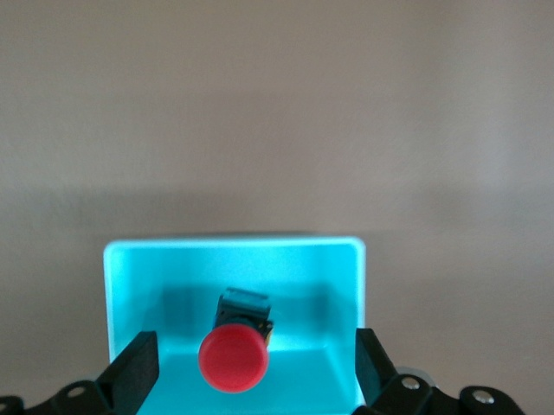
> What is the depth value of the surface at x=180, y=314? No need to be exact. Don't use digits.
Ten inches.
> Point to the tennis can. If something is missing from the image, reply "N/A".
N/A
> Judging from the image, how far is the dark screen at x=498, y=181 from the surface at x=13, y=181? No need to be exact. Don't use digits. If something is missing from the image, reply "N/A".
N/A
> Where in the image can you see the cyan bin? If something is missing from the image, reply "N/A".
x=235, y=259
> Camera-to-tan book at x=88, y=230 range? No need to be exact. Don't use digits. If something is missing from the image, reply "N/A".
N/A
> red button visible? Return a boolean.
True
